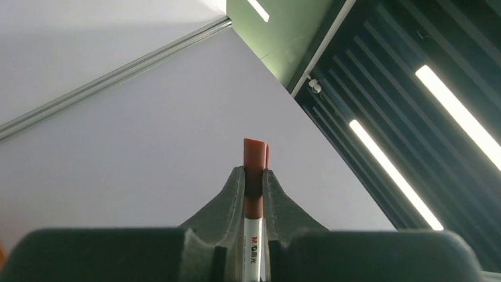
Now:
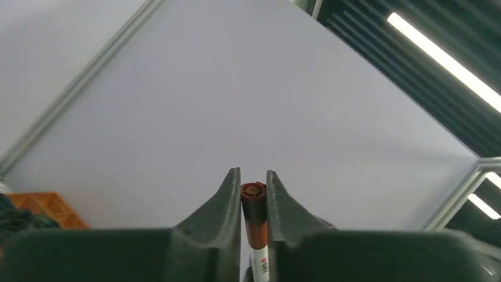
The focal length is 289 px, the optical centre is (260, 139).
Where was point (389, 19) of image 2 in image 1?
[350, 124]
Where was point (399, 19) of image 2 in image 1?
[359, 126]
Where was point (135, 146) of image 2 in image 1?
[98, 180]
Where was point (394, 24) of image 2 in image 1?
[354, 130]
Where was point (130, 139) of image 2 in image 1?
[95, 172]
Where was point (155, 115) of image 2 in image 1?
[131, 154]
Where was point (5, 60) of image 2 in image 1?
[2, 60]
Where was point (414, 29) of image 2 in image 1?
[370, 138]
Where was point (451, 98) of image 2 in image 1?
[392, 206]
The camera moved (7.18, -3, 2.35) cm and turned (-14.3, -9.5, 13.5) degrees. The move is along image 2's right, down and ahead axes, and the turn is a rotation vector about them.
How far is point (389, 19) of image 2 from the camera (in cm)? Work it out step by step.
Match in image 1: (350, 124)
Lens distortion: small
With the camera's turn undone = (350, 124) rotated by (14.3, 9.5, -13.5) degrees = (397, 16)
Shift in x = 397 - 389 = 8 px, too small to triangulate
Estimated depth ~ 234.5 cm
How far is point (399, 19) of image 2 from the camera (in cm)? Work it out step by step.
Match in image 1: (359, 126)
Lens distortion: small
With the camera's turn undone = (359, 126) rotated by (14.3, 9.5, -13.5) degrees = (408, 15)
Shift in x = 408 - 399 = 9 px, too small to triangulate
Estimated depth ~ 231.5 cm
